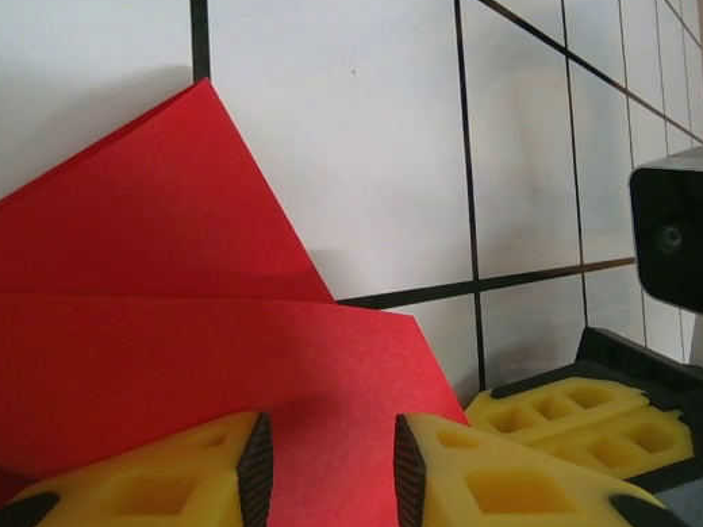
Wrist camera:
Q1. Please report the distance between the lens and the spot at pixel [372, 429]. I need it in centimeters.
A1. ~10.8 cm.

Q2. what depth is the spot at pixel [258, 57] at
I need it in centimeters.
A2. ~10.9 cm.

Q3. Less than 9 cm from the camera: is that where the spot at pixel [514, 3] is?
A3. Nope.

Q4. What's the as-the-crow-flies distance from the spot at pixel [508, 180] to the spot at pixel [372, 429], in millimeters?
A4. ~120 mm.

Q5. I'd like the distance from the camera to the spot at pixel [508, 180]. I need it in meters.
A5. ~0.195 m.

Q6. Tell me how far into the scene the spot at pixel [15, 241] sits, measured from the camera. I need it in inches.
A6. ~2.7 in.

